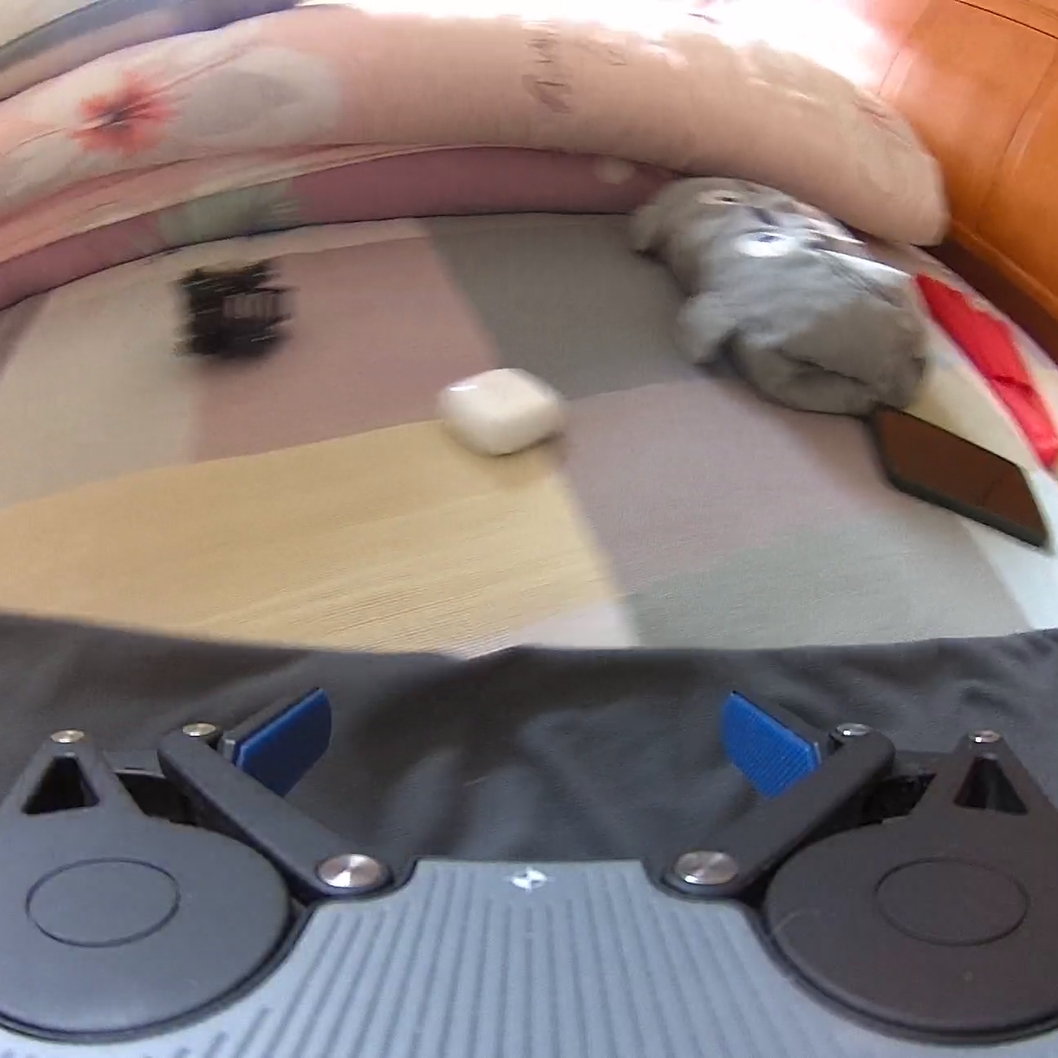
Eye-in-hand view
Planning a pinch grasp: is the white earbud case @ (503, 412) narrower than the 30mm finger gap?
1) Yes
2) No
2

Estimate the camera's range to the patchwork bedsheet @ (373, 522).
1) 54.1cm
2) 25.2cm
2

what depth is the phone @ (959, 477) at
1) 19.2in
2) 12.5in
2

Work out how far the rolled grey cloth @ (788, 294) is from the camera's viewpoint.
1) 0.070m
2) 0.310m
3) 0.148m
2

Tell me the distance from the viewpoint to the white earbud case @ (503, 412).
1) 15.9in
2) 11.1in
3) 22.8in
2

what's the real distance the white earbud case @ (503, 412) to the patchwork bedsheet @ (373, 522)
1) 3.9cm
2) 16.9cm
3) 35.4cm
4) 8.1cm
4

